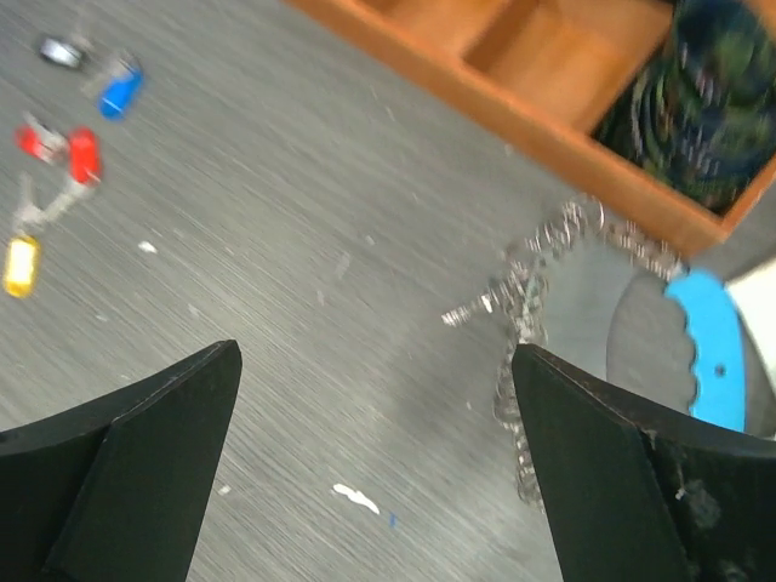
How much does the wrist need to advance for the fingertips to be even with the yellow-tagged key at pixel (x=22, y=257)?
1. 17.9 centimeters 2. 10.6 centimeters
1. 17.9 centimeters

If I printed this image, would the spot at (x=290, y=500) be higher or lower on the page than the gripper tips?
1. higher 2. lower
2. lower

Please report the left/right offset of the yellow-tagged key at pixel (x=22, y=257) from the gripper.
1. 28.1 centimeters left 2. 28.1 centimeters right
1. 28.1 centimeters left

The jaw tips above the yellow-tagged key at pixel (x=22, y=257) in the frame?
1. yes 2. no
2. no

